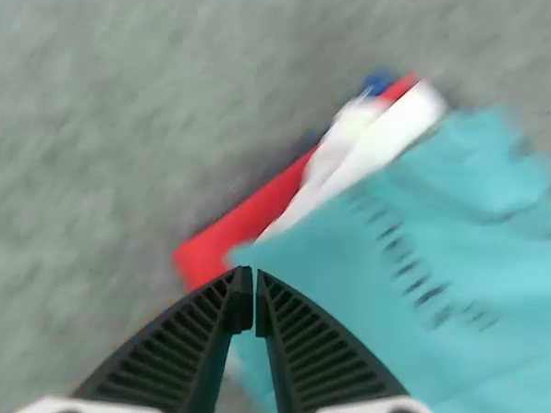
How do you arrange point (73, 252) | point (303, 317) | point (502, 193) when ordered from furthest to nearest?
point (73, 252) > point (502, 193) > point (303, 317)

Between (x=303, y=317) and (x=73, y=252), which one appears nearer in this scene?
(x=303, y=317)

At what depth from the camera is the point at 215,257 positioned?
212 millimetres

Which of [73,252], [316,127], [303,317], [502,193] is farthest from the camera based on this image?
[316,127]

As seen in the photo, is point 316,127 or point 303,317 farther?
point 316,127

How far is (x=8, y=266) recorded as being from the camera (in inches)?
8.64

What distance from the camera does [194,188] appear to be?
0.783ft

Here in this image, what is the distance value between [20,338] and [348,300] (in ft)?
0.55

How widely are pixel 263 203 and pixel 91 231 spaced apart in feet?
0.31

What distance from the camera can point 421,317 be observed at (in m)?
0.17

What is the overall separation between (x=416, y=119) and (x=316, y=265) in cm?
8.8

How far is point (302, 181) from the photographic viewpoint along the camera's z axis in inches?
8.66

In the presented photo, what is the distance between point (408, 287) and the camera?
17.5cm

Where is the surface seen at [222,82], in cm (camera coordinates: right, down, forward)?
(-3.2, -7.5, 25.4)

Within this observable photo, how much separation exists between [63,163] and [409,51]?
0.22 metres

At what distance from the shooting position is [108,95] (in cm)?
24.3

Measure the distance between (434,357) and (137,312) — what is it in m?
0.15

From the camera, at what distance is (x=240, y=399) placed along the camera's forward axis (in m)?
0.22

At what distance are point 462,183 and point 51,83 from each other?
0.23 metres

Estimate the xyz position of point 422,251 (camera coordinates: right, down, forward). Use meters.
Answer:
(0.063, 0.020, 0.180)

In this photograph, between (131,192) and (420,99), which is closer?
(420,99)

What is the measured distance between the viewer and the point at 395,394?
81 mm

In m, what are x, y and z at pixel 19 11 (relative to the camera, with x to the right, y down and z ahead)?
(-0.150, -0.115, 0.247)
